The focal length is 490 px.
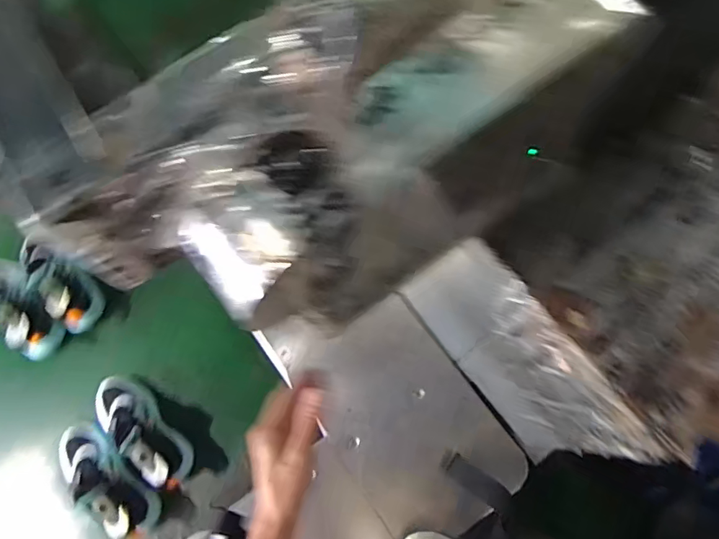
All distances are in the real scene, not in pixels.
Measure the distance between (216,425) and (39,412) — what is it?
24.04 inches

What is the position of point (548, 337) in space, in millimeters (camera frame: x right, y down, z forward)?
(171, 62, 444)

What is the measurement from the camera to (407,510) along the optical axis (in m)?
0.896

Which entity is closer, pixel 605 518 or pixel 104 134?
pixel 104 134

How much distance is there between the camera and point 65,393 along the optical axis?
3.881 ft

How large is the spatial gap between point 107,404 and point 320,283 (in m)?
0.680

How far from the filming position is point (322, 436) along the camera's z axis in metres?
0.787

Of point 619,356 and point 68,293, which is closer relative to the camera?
point 619,356

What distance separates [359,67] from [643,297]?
0.346 m

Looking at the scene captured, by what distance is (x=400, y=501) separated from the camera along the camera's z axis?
0.898 meters

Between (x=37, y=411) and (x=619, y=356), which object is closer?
(x=619, y=356)

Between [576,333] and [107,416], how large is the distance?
28.47 inches

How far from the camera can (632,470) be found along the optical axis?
1384 mm

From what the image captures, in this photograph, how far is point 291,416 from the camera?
0.493 meters

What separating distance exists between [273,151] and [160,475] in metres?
0.654

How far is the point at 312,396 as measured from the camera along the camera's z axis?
1.628ft

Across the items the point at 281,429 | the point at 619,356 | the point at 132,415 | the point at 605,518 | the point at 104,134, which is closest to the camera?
the point at 104,134

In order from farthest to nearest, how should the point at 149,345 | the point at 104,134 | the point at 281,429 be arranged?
the point at 149,345 → the point at 281,429 → the point at 104,134

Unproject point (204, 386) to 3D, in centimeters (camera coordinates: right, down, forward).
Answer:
(-27.3, 20.5, 86.3)

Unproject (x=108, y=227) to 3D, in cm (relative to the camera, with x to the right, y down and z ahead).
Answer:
(-12.2, -2.1, 23.8)

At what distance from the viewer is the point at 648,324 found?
1.396 ft

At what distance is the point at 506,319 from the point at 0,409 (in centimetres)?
114.0

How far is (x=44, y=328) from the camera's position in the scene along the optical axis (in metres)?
0.824
